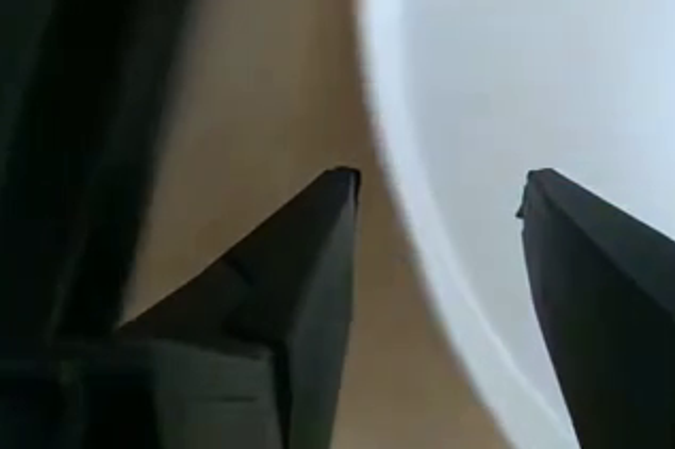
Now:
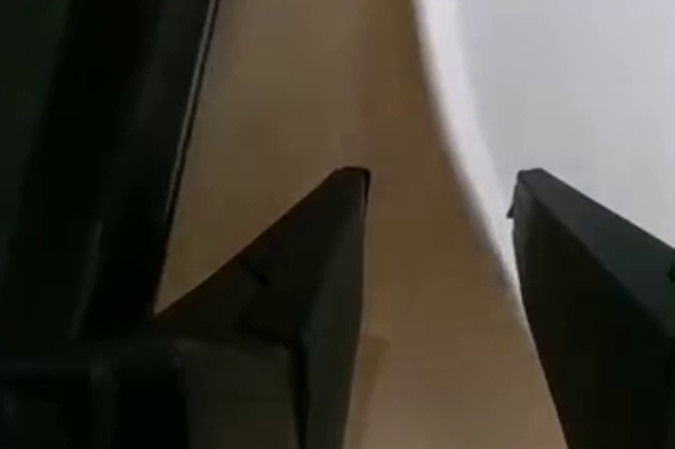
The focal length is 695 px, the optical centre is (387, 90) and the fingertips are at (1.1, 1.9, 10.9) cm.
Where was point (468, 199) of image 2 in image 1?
[400, 215]
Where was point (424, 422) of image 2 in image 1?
[371, 432]
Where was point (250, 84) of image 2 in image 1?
[209, 101]
